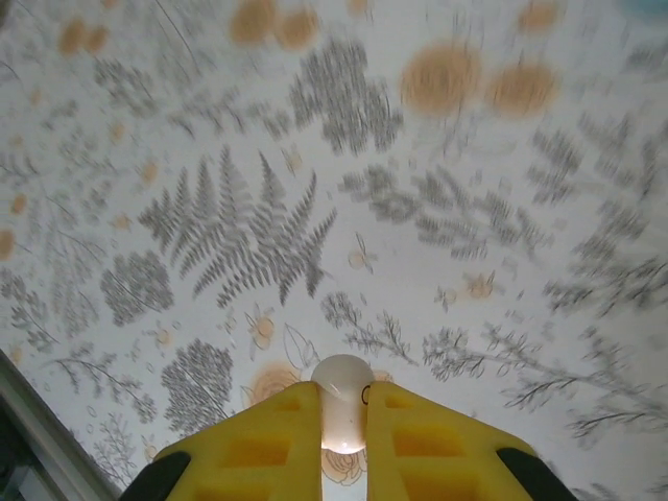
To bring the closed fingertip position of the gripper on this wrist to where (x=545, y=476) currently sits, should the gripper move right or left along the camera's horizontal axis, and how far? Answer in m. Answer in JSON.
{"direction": "right", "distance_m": 0.028}

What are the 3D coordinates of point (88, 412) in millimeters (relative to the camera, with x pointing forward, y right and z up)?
(286, -177, -115)

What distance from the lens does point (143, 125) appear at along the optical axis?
1.022ft

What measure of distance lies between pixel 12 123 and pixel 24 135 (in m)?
0.031

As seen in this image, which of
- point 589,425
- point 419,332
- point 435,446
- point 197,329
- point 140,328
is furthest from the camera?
point 140,328

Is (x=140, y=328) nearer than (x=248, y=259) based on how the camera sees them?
No

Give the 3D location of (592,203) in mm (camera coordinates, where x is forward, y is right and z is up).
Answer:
(175, 111, 20)

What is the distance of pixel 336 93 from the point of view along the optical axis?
24.0 cm

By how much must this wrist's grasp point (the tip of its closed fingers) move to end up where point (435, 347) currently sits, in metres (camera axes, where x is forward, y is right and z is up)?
(0.100, 0.046, -0.010)

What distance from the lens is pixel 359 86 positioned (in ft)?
0.769

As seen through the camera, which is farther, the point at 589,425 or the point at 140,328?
the point at 140,328

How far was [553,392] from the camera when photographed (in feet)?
0.556

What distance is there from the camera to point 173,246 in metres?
0.276

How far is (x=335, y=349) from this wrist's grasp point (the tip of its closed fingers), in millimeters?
122

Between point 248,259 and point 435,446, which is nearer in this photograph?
point 435,446

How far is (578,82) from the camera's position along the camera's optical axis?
0.185 metres

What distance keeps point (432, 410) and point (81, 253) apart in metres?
0.328

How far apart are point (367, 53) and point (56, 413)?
1.094 ft

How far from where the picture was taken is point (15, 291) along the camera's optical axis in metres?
0.349

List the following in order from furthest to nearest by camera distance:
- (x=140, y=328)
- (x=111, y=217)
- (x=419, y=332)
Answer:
(x=111, y=217)
(x=140, y=328)
(x=419, y=332)

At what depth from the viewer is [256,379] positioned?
232 mm

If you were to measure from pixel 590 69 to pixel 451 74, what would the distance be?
0.207ft

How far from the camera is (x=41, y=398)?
311mm

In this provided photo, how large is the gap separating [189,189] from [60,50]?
0.242 m

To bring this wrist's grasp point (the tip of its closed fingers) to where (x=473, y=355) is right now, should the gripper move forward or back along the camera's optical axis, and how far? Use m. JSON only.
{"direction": "forward", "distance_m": 0.092}

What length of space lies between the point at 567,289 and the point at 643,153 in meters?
0.065

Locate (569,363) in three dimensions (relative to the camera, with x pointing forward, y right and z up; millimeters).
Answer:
(169, 97, -47)
